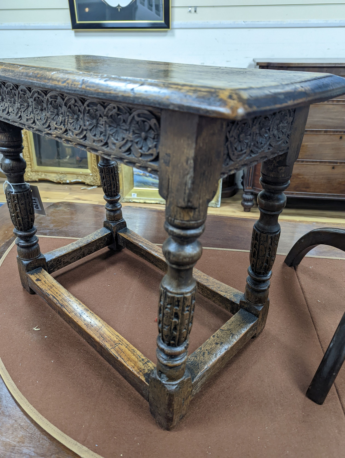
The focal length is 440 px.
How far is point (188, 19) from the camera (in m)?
1.663
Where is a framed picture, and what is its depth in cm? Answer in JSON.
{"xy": [147, 187], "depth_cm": 182.8}
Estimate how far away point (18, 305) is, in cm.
101.4
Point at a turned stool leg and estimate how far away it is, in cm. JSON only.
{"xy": [183, 250], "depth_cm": 63.4}
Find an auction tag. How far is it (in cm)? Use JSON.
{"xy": [37, 200], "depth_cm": 107.1}
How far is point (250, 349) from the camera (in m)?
0.909
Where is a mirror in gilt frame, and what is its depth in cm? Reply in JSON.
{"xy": [57, 161], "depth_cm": 200.8}
